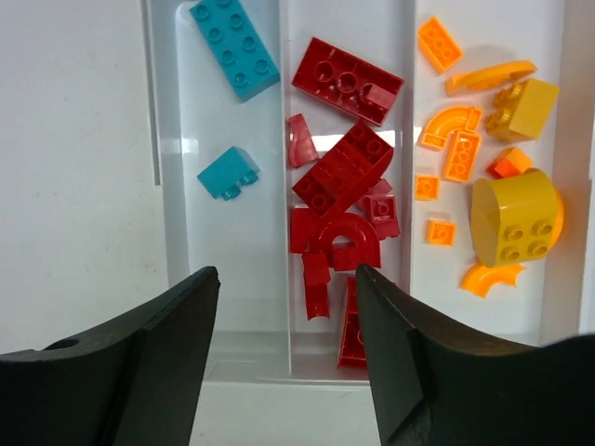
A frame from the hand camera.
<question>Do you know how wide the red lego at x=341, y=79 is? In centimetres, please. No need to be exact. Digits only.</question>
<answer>3</answer>
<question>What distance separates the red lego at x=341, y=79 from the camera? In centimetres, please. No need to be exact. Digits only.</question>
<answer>23</answer>
